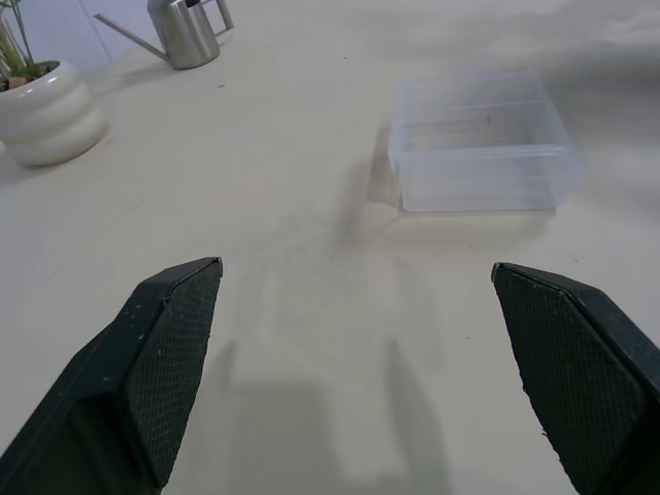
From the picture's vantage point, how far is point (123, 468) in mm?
63

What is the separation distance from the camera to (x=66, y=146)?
428 mm

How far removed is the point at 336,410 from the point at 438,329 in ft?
0.22

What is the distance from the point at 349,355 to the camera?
0.698 ft

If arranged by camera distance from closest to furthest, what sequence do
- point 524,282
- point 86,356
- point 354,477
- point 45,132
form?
point 86,356, point 524,282, point 354,477, point 45,132

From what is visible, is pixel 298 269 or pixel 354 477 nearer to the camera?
pixel 354 477

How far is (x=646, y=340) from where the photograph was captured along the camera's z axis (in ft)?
0.21

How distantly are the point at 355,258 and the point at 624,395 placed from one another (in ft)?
0.67

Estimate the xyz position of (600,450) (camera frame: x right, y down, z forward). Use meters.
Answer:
(0.044, 0.033, 0.065)

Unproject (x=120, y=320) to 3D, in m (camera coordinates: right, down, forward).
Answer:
(-0.035, 0.012, 0.068)

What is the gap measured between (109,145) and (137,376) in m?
0.50

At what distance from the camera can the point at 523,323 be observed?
8.9cm

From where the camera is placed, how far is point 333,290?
246 millimetres

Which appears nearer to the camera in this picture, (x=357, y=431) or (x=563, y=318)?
(x=563, y=318)

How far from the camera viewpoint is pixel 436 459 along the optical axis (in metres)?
0.17

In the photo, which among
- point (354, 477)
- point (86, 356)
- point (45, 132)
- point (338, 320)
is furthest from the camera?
point (45, 132)

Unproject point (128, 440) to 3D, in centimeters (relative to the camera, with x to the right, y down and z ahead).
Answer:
(-3.0, 2.9, 6.1)

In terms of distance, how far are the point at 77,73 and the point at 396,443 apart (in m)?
0.48

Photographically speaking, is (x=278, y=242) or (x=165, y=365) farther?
(x=278, y=242)

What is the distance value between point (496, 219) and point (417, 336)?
103mm

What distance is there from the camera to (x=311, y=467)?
0.17 meters

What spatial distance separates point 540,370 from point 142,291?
79 mm

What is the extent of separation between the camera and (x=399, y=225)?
0.896 ft
